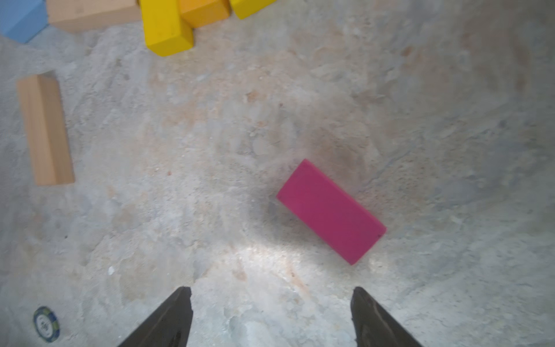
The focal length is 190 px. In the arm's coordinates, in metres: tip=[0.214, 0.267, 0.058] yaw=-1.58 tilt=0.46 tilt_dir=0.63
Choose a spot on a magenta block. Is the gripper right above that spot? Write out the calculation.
Magenta block: at (330, 210)
Where the gripper would land: (289, 252)
Gap right in the image ≈ 0.027 m
Gap up in the image ≈ 0.033 m
Image right, in the arm's axes = (cos(yaw), sin(yaw)) = (cos(-1.58), sin(-1.58)) = (-0.009, -1.000)
Image up, in the arm's axes = (-sin(yaw), cos(yaw)) = (1.000, -0.009)
Move = gap right · image right + gap up · image up = 0.027 · (-0.009, -1.000) + 0.033 · (1.000, -0.009) = (0.033, -0.027) m
Goal = tip + move = (0.214, 0.267) + (0.033, -0.027) = (0.247, 0.240) m
Distance to move = √(0.033² + (-0.027)²) = 0.043 m
Lined up (within 0.02 m)? 0.043 ≥ 0.02, so no
